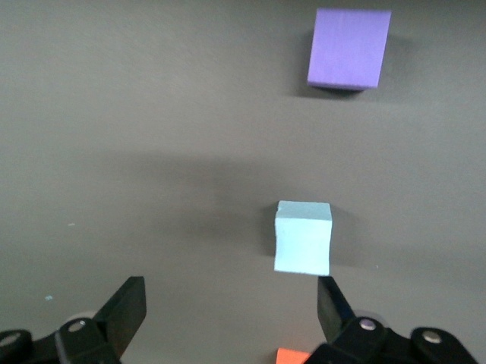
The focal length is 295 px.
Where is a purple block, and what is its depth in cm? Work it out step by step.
Location: (349, 49)
Endpoints: (312, 43), (383, 53)
Size in pixels = √((383 - 312)² + (53 - 43)²) = 72 px
True size ≈ 6.3 cm
Distance from the camera = focal length × true size / size in pixels = 295 × 6.3 / 72 = 25.8 cm
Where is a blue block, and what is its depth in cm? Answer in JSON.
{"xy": [303, 237], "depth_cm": 29.9}
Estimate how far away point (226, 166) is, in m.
0.366
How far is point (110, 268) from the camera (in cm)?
44.3
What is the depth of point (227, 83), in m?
0.341
